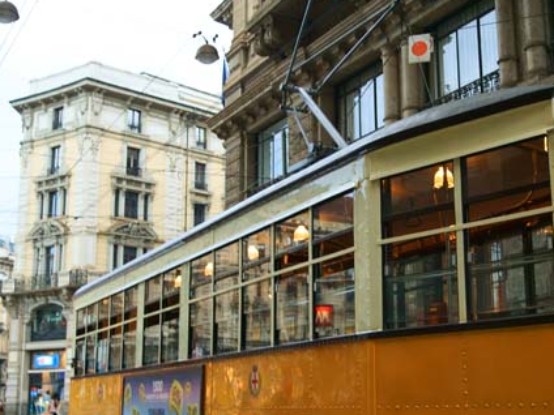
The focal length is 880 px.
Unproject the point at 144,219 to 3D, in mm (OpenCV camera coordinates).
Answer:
(-7717, 711, 51622)

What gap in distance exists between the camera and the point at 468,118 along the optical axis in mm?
5963

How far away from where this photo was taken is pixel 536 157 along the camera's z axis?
5.64 meters

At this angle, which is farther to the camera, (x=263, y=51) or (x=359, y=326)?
(x=263, y=51)

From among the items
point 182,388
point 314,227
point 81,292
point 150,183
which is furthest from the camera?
point 150,183

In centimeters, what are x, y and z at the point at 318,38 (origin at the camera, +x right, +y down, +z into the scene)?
(93, -381, 1968)

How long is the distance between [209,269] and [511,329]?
4364mm

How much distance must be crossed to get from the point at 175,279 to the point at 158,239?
41577mm

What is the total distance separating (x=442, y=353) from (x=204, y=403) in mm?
3779

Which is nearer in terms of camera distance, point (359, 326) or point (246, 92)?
point (359, 326)

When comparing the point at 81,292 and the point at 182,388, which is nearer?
the point at 182,388

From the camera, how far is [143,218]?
170 feet

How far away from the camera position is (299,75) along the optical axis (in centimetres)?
2001

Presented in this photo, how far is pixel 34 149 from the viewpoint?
51.9 meters

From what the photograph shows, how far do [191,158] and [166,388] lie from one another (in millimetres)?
44229

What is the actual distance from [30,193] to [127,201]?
5708 millimetres

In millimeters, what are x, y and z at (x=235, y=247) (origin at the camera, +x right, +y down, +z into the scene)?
(-398, 386, 8606)

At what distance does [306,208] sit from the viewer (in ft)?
24.0

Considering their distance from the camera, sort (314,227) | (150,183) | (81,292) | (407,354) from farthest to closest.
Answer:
(150,183) → (81,292) → (314,227) → (407,354)

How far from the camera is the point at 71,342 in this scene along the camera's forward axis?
50.3ft

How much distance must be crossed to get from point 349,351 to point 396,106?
10500 millimetres

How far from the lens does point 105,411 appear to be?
12.7m

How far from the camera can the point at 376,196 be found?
651cm
